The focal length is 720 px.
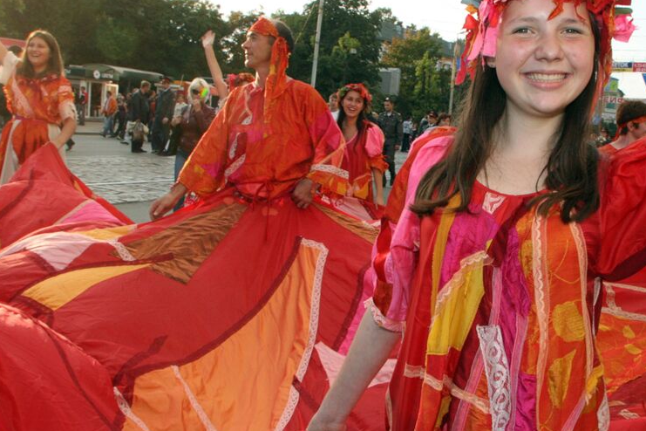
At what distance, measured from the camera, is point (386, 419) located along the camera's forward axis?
185 centimetres

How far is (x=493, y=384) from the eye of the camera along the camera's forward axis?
1496 mm

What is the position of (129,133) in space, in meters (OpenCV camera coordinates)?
(-6.90, -2.94, 27.20)

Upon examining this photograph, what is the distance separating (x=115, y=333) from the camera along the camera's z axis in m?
3.50

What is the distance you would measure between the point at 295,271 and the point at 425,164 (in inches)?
106

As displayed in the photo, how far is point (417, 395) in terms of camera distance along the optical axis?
1608mm

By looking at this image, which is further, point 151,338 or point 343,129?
point 343,129

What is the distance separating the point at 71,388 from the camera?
2900 millimetres

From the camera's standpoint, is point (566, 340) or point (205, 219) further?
point (205, 219)

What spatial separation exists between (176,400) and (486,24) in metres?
2.31

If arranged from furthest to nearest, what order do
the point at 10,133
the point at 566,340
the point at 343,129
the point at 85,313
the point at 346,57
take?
the point at 346,57 → the point at 343,129 → the point at 10,133 → the point at 85,313 → the point at 566,340

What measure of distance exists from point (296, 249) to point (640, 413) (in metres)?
2.36

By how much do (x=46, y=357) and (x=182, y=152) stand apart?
7245 mm

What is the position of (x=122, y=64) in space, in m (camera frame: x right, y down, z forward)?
(-14.32, -10.88, 54.70)

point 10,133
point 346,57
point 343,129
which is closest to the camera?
point 10,133

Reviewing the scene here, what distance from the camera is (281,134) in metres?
4.98

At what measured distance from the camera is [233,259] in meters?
4.34

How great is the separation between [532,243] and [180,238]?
317 centimetres

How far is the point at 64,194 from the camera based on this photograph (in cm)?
534

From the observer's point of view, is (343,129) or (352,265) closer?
(352,265)

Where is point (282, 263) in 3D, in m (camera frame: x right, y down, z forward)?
(-0.24, 0.30, 4.44)

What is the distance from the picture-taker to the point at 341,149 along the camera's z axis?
5036 millimetres

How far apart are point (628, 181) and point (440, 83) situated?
151 feet
